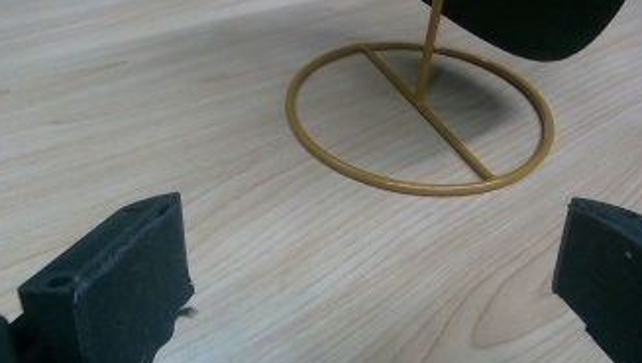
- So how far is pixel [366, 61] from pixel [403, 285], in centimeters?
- Approx. 18.6 cm.
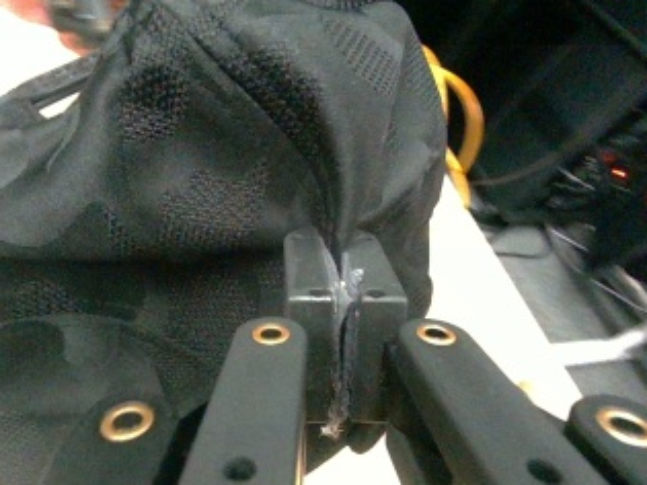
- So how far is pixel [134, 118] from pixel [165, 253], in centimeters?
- Approx. 3.4 cm.
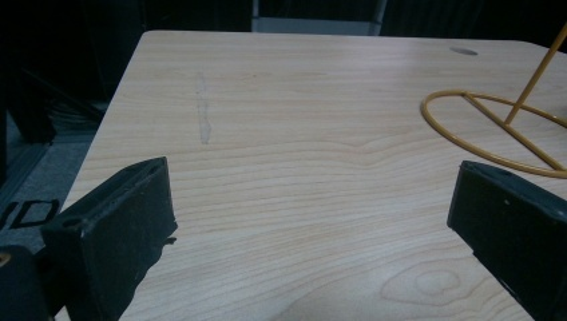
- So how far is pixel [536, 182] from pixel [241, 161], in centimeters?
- Approx. 22.5 cm.
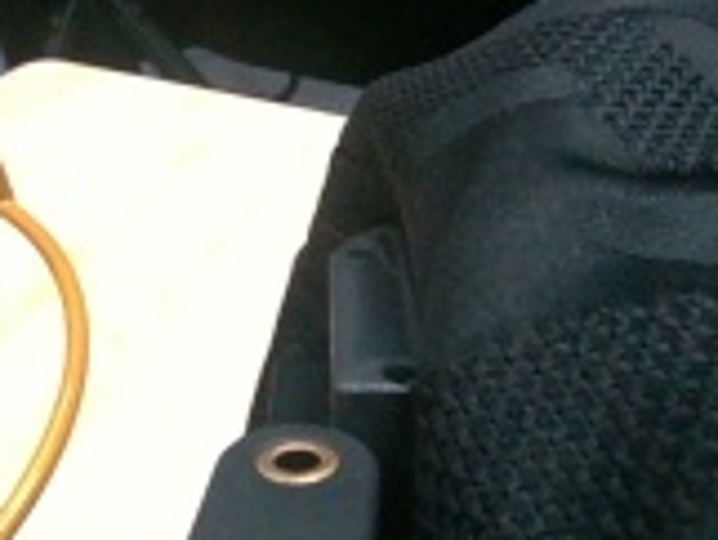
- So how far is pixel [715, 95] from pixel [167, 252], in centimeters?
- Approx. 44.3 cm.
